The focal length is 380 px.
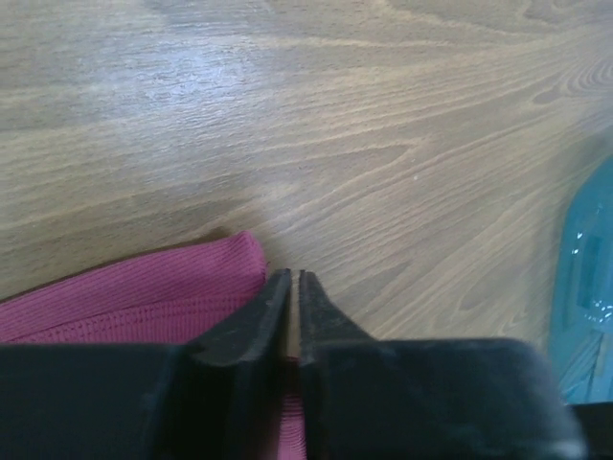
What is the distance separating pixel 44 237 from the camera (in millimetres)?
115

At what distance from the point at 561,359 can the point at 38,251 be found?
588mm

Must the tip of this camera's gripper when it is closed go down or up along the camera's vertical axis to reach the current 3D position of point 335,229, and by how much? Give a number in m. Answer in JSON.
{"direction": "up", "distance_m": 0.019}

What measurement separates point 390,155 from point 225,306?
0.382 ft

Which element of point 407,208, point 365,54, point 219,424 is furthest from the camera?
point 407,208

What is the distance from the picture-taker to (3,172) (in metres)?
0.105

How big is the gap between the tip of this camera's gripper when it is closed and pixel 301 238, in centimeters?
3.2

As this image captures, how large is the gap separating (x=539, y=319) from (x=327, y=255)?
34.9 centimetres

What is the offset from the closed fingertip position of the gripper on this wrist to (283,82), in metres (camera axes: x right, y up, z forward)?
(-0.005, 0.078, 0.001)

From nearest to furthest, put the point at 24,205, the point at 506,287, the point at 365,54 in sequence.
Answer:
the point at 24,205
the point at 365,54
the point at 506,287

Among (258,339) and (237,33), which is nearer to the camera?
(258,339)

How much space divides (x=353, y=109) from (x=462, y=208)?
4.87 inches

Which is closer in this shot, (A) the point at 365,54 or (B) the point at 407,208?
(A) the point at 365,54

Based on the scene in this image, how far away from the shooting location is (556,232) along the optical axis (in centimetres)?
38.2

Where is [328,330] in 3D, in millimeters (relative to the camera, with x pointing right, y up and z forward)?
(4, -21, 85)

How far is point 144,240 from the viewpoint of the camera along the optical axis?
0.440 feet

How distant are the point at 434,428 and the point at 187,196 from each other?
12.7cm

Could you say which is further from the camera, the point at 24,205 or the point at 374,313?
the point at 374,313

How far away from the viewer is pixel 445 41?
20.3cm

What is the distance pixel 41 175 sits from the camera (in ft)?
0.364

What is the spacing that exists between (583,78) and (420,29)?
0.752ft

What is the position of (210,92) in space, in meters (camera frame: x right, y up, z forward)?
(-0.036, 0.051, 0.134)

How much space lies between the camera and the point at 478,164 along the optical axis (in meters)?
0.256

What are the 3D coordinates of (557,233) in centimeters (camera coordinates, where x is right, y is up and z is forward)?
(25.8, 0.2, 38.4)

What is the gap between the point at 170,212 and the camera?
5.39 inches

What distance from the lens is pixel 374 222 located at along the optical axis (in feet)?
0.678

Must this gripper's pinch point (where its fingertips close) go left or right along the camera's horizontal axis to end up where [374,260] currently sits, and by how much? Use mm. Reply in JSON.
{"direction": "right", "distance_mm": 44}
